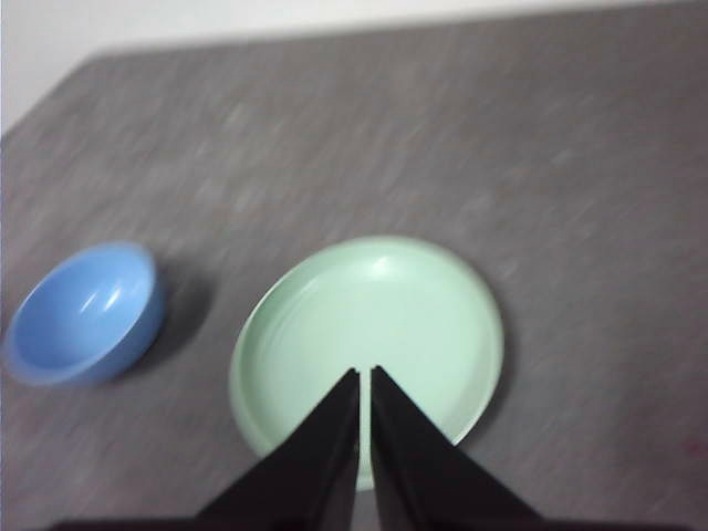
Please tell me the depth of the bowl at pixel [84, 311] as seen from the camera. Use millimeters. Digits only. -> 475
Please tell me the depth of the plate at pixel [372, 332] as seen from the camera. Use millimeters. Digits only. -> 398
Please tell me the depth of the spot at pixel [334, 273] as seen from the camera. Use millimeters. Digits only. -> 438
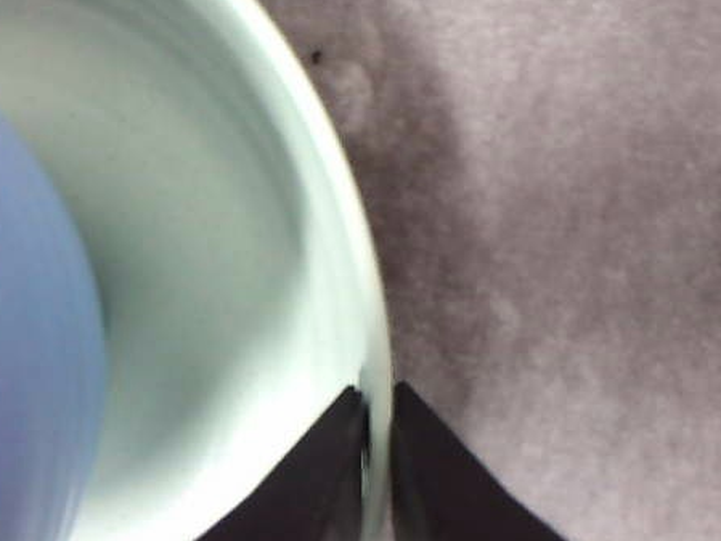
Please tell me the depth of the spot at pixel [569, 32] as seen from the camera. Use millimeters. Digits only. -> 127
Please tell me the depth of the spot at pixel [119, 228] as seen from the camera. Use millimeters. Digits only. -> 150
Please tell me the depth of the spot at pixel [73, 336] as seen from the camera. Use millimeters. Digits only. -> 120
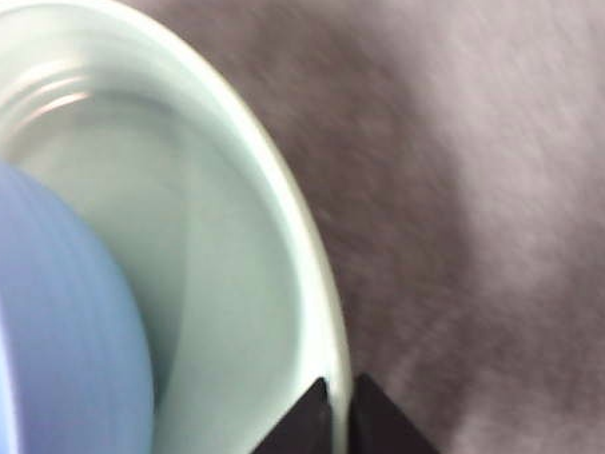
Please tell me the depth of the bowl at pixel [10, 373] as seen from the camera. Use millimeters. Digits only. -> 101
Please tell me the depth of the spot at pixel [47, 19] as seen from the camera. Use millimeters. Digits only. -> 160
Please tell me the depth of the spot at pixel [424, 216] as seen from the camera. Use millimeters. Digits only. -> 143
